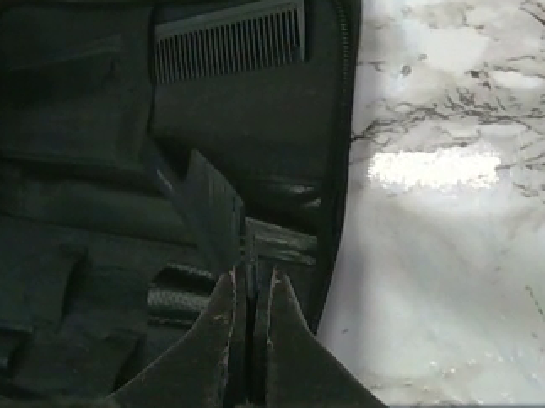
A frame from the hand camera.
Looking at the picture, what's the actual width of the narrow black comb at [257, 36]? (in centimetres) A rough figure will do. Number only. 3
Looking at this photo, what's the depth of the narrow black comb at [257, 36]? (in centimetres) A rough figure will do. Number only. 28
